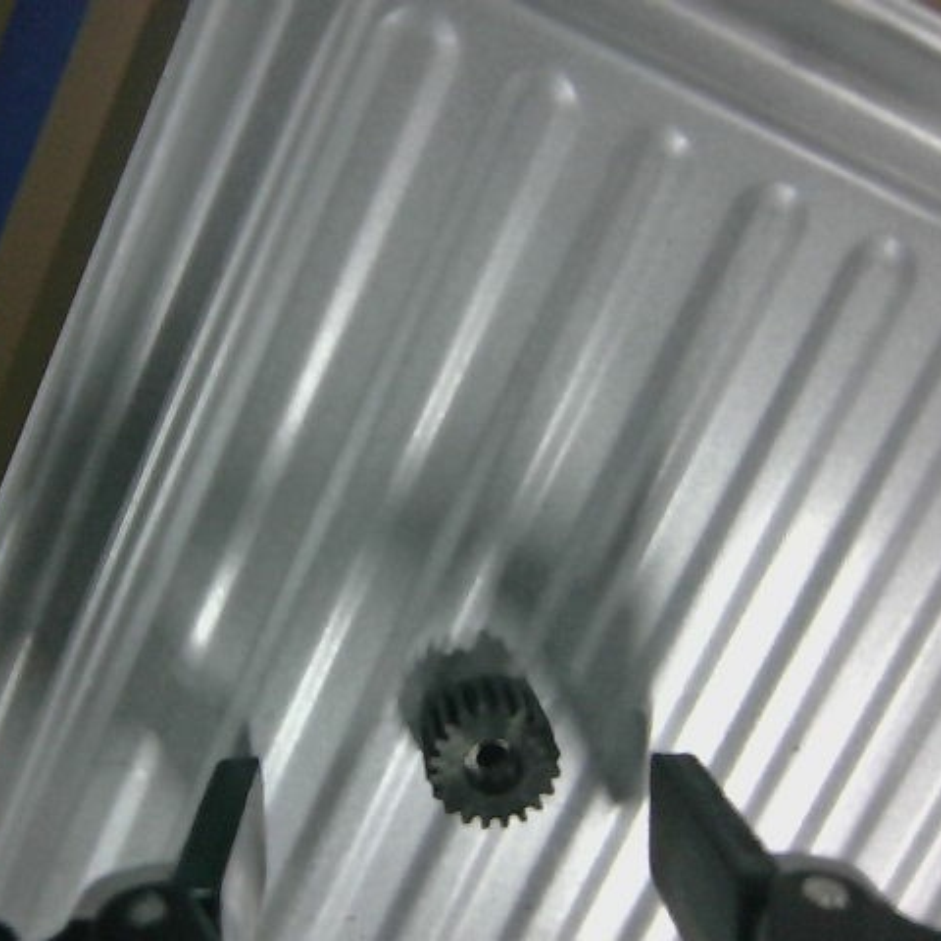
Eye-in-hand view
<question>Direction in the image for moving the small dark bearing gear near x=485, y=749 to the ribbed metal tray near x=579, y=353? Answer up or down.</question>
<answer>up</answer>
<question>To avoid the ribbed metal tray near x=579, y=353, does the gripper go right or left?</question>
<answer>left</answer>
